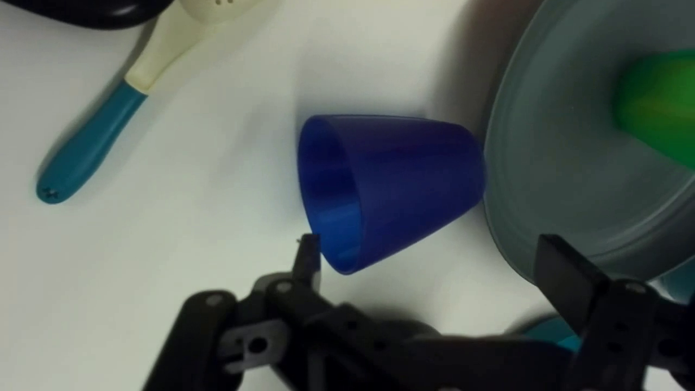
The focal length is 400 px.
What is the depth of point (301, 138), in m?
0.210
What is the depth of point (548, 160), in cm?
26.7
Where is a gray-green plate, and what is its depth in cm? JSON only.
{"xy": [585, 186], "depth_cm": 28.7}
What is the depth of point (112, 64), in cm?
17.9
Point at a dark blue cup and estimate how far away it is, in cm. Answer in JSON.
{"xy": [392, 169], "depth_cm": 17.5}
